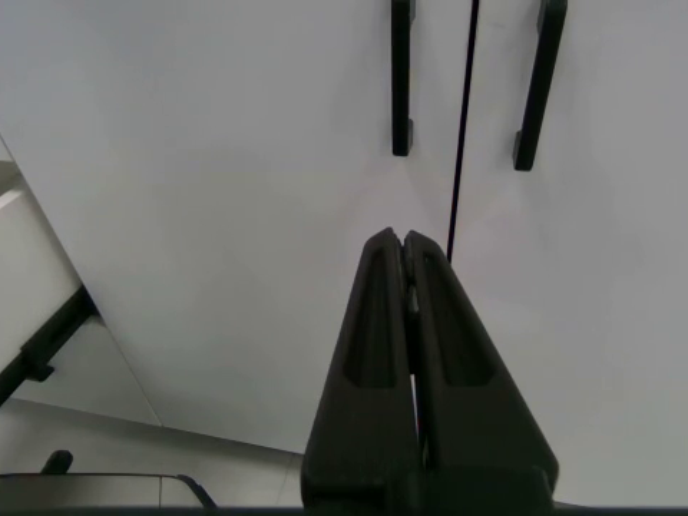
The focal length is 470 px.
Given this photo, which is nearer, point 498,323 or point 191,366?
point 498,323

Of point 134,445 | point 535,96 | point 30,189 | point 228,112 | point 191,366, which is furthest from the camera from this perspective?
point 134,445

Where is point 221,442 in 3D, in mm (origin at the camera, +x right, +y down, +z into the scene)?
(-188, 285, 732)

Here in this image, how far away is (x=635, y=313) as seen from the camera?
37.9 centimetres

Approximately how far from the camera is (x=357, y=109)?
0.33m

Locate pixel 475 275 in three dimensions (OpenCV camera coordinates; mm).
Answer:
(112, 16, 395)

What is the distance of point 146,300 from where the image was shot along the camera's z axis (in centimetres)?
52.5

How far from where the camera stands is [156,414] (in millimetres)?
698

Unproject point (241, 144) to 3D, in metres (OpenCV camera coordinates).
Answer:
(-0.079, -0.088, 0.366)

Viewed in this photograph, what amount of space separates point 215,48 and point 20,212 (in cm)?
29.7

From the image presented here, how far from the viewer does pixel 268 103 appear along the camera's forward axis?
13.33 inches

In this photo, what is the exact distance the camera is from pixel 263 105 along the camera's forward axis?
340mm

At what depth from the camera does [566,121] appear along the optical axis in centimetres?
29.8

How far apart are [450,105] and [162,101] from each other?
0.701 ft

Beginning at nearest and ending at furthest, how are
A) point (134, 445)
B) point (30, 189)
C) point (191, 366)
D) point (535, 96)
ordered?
point (535, 96) → point (30, 189) → point (191, 366) → point (134, 445)

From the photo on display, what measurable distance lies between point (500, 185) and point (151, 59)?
0.27 metres

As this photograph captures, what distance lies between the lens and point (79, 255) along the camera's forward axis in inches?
19.78

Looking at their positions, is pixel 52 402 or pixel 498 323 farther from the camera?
pixel 52 402

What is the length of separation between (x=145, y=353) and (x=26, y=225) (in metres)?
0.20

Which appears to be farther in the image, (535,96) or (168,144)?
(168,144)

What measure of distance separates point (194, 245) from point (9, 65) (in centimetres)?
19.6

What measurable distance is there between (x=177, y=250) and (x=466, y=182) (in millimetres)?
281

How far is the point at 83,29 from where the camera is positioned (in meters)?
0.34
